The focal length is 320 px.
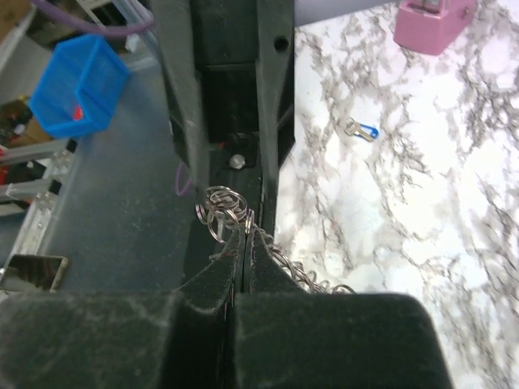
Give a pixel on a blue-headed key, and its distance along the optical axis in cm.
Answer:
(363, 129), 52.5 cm

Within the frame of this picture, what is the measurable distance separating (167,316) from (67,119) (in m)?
0.943

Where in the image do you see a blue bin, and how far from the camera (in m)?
[77,93], 0.692 m

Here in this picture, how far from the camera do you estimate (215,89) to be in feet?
0.652

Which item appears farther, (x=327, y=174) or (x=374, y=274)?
(x=327, y=174)

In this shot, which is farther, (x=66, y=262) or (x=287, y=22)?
(x=66, y=262)

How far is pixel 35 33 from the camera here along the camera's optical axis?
7.303 feet

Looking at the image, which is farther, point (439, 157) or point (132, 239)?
point (132, 239)

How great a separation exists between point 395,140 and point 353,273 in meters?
0.220

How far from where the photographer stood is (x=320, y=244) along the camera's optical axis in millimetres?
467

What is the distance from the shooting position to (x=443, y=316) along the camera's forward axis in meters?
0.374

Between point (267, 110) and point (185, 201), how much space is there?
457 millimetres

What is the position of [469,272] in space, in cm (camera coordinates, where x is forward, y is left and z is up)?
(38.5, -25.4, -9.3)

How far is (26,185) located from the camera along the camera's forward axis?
2.464ft

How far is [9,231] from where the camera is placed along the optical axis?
2.741 feet

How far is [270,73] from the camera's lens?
0.533 ft

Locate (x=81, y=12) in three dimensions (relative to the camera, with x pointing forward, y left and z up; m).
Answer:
(2.292, 1.313, 1.339)

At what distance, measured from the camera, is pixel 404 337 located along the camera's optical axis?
3.1 centimetres

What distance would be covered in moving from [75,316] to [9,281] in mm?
809
